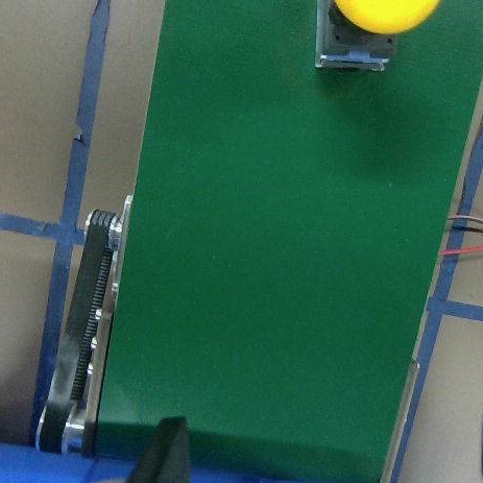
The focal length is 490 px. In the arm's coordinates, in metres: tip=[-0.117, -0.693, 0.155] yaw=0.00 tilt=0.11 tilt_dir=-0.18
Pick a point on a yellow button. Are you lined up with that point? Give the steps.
Yellow button: pixel (376, 16)
Going straight down, the gripper lands at: (302, 346)
Gap right in the picture ≈ 0.021 m
Gap up in the picture ≈ 0.135 m
Picture right, in the arm's axes = (cos(yaw), sin(yaw)) = (cos(0.00), sin(0.00)) = (1.000, 0.000)
Picture up, in the arm's axes = (-sin(yaw), cos(yaw)) = (0.000, 1.000)
Move = gap right * picture right + gap up * picture up = 0.021 * (1.000, 0.000) + 0.135 * (0.000, 1.000) = (0.021, 0.135) m
Goal = tip + move = (-0.117, -0.693) + (0.021, 0.135) = (-0.096, -0.558) m
Length of the move = sqrt(0.021^2 + 0.135^2) = 0.137 m
Lined up (within 0.02 m)? 0.137 >= 0.02, so no
